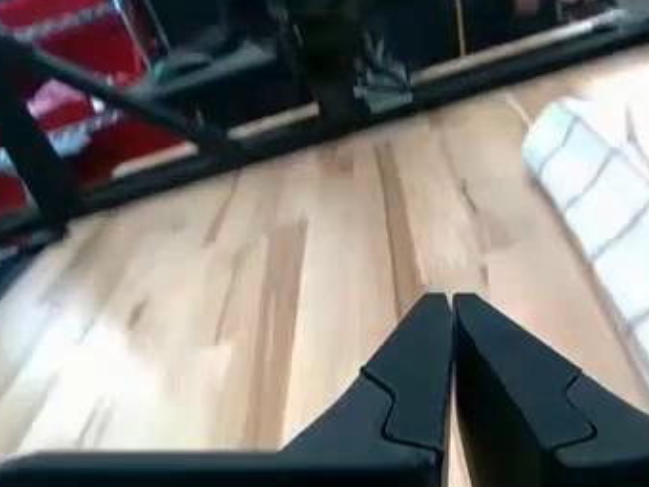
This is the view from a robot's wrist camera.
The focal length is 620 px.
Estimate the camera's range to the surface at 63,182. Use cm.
around 76.3 cm
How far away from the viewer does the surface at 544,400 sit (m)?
around 0.066 m
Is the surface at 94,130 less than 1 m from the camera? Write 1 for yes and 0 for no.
0
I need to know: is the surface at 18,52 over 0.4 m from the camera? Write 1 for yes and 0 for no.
1
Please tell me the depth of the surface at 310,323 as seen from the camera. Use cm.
around 41.1 cm
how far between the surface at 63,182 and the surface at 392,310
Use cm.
around 52.2 cm
